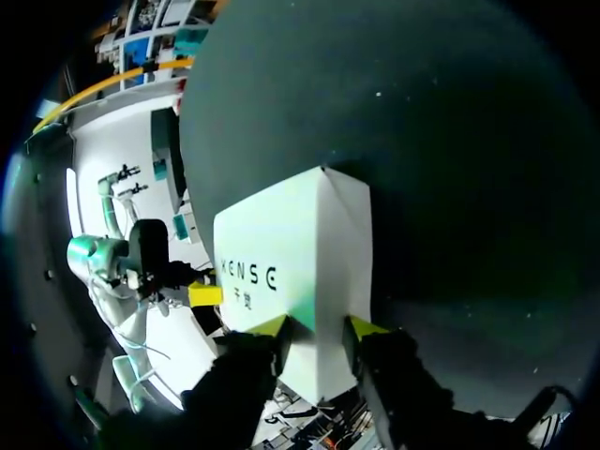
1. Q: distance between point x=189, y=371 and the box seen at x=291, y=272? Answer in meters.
I'd say 3.738 m.
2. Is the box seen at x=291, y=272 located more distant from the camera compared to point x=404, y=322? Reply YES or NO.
NO
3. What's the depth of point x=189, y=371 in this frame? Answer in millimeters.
It's about 2271 mm away.
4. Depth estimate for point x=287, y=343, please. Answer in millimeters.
Around 96 mm.
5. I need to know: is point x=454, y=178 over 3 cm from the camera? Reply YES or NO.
YES
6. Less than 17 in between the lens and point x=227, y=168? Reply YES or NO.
YES
